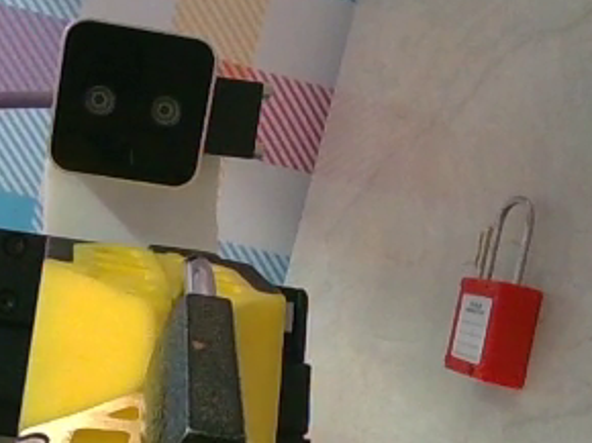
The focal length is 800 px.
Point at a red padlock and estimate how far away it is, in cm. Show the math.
Location: (492, 331)
Opposite edges: (463, 281), (541, 297)
Size in the image = √((541 - 463)² + (297 - 281)²) = 80 px
Real size ≈ 3.7 cm
Distance = focal length · real size / size in the image = 800 · 3.7 / 80 = 37.0 cm
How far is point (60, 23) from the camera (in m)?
0.77
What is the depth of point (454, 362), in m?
0.38
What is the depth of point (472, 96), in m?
0.47
